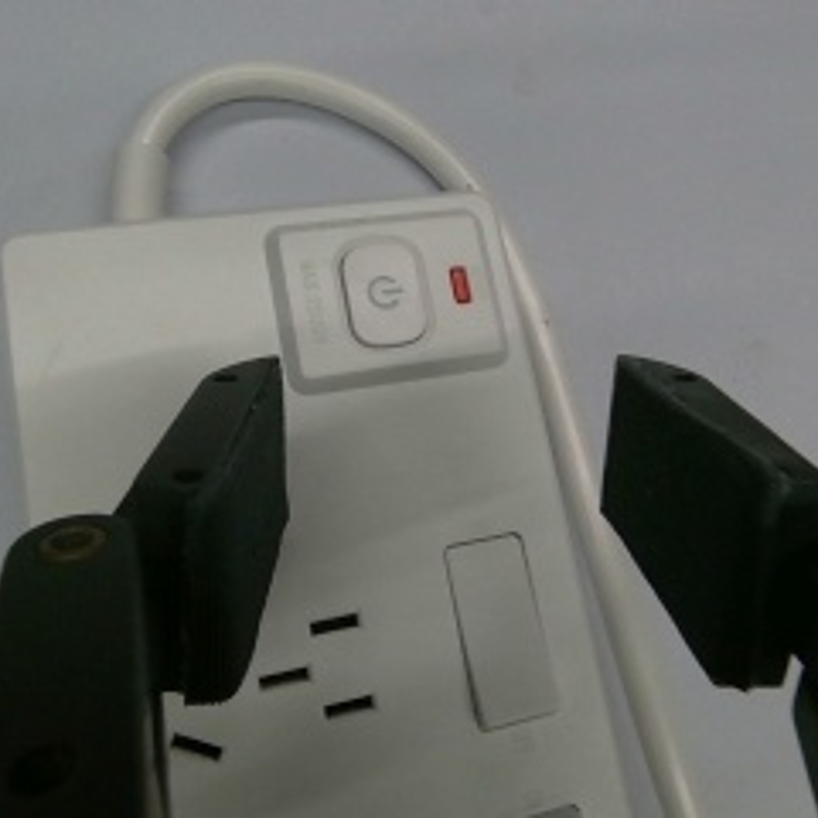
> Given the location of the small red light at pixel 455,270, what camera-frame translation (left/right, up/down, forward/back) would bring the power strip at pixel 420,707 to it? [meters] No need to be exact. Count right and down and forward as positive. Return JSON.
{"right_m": 0.01, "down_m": -0.07, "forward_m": 0.01}
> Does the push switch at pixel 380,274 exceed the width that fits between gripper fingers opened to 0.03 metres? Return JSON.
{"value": false}
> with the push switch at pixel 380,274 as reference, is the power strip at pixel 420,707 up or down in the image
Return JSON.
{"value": "down"}
